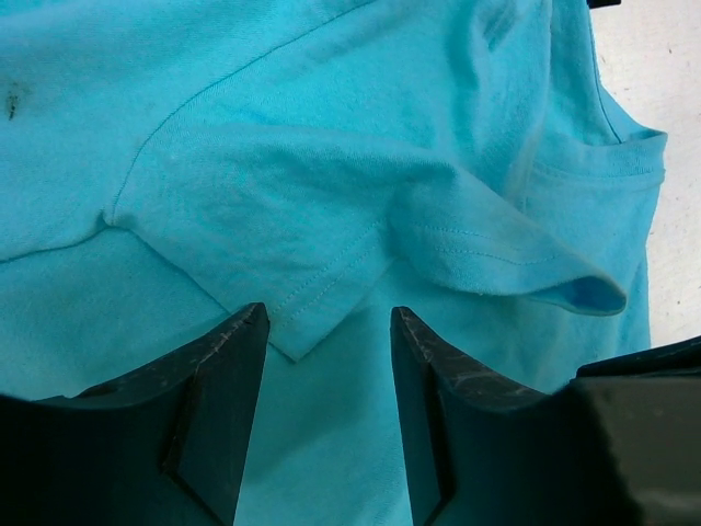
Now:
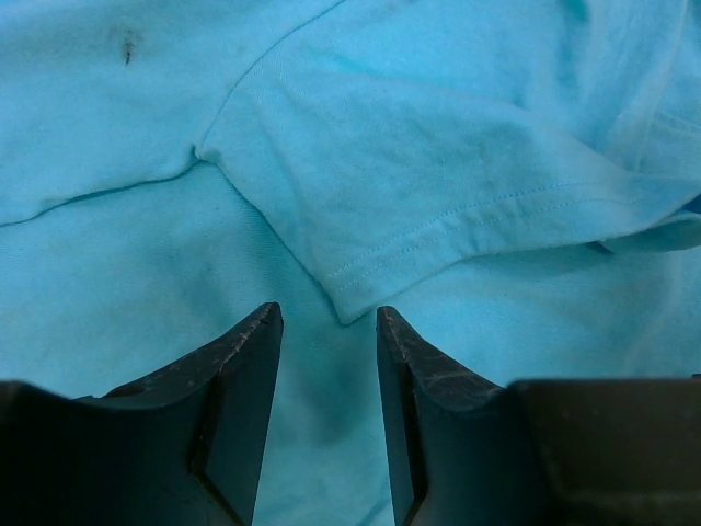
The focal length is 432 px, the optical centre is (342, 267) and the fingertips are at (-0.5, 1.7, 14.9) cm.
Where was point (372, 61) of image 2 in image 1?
[288, 118]
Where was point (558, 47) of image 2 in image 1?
[453, 107]
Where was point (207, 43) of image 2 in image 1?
[110, 98]
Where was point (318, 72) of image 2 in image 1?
[236, 125]
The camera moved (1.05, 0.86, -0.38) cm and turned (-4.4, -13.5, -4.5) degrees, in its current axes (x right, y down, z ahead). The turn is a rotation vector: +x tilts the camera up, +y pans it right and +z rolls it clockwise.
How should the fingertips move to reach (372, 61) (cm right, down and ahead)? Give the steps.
Same point in image 1: (288, 118)
Lens distortion: small
Without the rotation = (288, 118) rotated by (4.4, 13.5, 4.5) degrees = (404, 80)
Disparity in x = 404 - 372 = 32 px
Pixels from centre = 404 - 342 = 62 px
Depth = (focal length · move right - pixels from centre · move ahead) / disparity = (432 · 1.05 - 62 · (-0.38)) / 32 = (453.6 - (-23.56)) / 32 = 477.16 / 32 = 14.9 cm
Right of the camera = (x - centre x) · depth / focal length = (372 - 342) · 14.9 / 432 = 1.0 cm
Down from the camera = (y - centre y) · depth / focal length = (61 - 267) · 14.9 / 432 = -7.1 cm
From the fingertips = (right, down, depth) - fingertips = (1.0, -7.1, 14.9) - (-0.5, 1.7, 14.9) = (1.5, -8.8, 0.0) cm
Between the fingers? no
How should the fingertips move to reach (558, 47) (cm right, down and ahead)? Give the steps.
Same point in image 1: (453, 107)
Lens distortion: small
Without the rotation = (453, 107) rotated by (4.4, 13.5, 4.5) degrees = (593, 64)
Disparity in x = 593 - 558 = 35 px
Pixels from centre = 593 - 342 = 251 px
Depth = (focal length · move right - pixels from centre · move ahead) / disparity = (432 · 1.05 - 251 · (-0.38)) / 35 = (453.6 - (-95.38)) / 35 = 548.98 / 35 = 15.7 cm
Right of the camera ≈ 8.0 cm
Down from the camera ≈ -8.1 cm
From the fingertips = (right, down, depth) - fingertips = (8.0, -8.1, 15.7) - (-0.5, 1.7, 14.9) = (8.5, -9.8, 0.8) cm
Between the fingers? no
